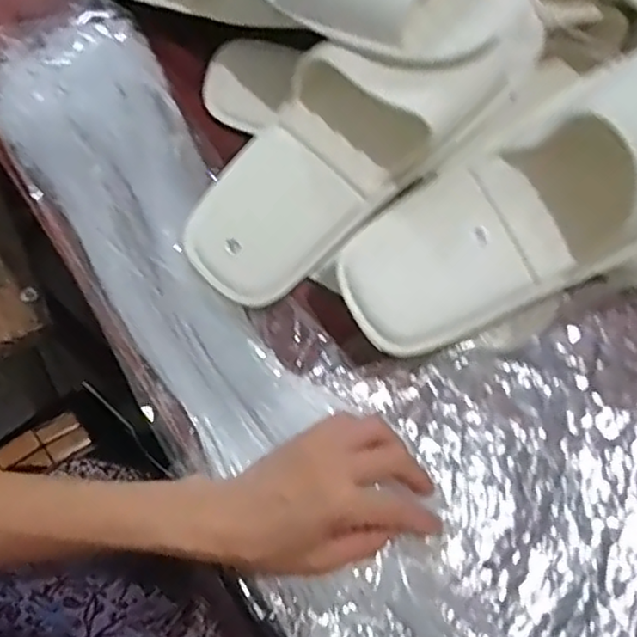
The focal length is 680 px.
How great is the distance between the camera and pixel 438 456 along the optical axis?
1.504ft

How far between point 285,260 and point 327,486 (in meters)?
0.161

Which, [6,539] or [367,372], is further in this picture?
[367,372]

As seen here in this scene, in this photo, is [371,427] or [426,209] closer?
[371,427]

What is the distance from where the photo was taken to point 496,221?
1.465ft

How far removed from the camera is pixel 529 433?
472 mm

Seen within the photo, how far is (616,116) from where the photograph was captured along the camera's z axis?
0.446 metres

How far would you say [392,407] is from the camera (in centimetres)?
46.5

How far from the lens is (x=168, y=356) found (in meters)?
0.455

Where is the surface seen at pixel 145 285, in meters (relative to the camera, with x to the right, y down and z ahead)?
(-0.119, -0.022, 0.463)

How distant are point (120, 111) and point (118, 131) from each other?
0.63 inches

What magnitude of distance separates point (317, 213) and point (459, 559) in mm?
244

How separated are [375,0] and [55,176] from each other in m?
0.243

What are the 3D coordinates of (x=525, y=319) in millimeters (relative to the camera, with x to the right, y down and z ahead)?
(142, 2, 484)

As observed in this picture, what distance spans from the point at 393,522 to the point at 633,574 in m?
0.175

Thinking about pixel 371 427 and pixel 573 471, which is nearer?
pixel 371 427

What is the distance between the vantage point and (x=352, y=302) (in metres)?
0.440

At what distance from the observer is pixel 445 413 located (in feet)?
1.540

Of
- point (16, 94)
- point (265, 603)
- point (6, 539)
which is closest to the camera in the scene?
point (6, 539)

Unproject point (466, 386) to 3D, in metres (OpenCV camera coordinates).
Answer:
(0.102, 0.048, 0.477)

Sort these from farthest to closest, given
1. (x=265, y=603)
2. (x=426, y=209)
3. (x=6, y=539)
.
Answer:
(x=426, y=209) → (x=265, y=603) → (x=6, y=539)

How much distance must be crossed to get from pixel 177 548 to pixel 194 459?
79 millimetres

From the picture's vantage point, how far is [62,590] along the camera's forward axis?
0.478 m
